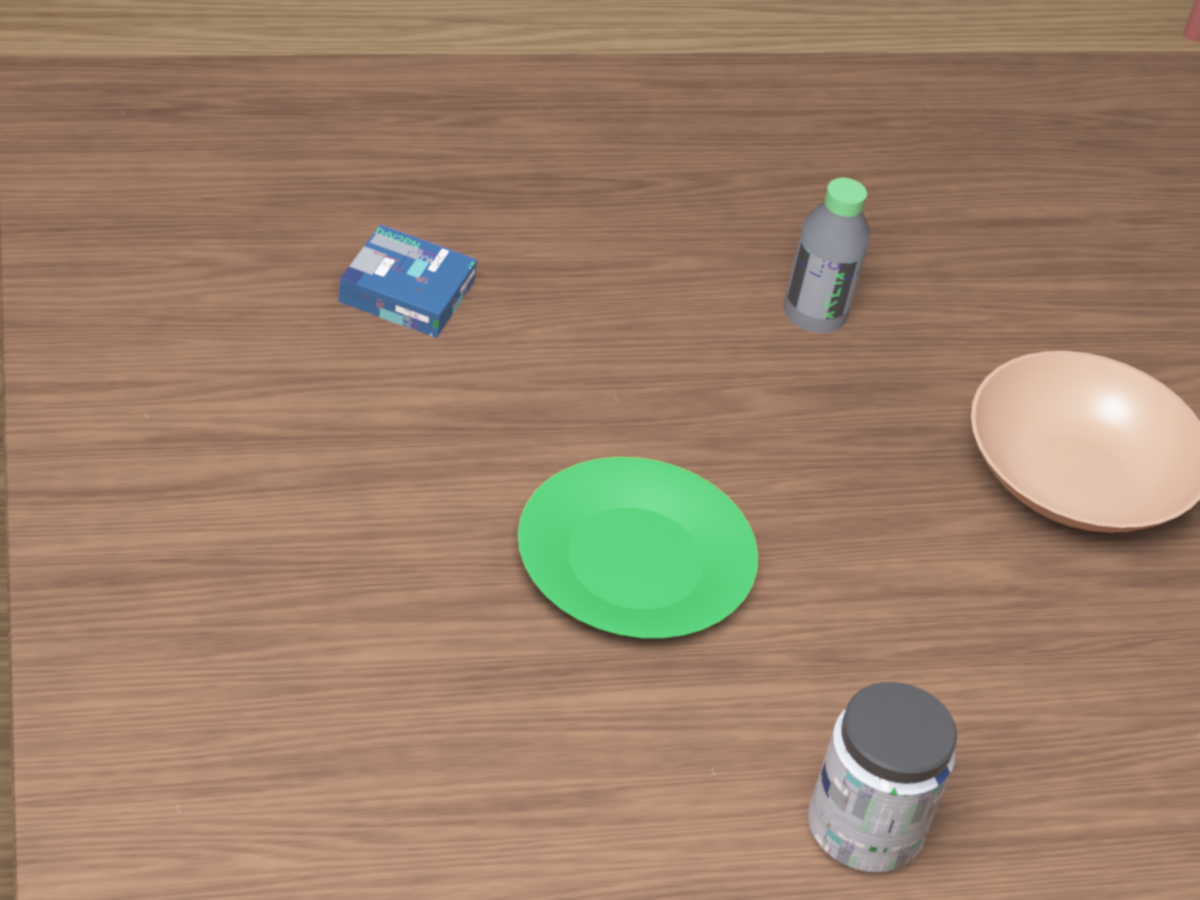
[request] depth from camera for the bowl near 1088,441
[reply] 1.89 meters
[request] Is the point at 830,310 nearer to the point the photo was taken from than the point at 127,849? Reply YES or NO.
[reply] NO
[request] Distance of the point at 1175,415 from the lens?
[reply] 1.88 meters
[request] Which sits closer to the camera, the plate near 638,547 or the jar near 883,776, in this frame?
[reply] the jar
[request] Give me the range from the camera to the point at 311,377.
[reply] 1.84 meters
[request] Quick one: depth of the box near 407,281?
[reply] 1.88 meters
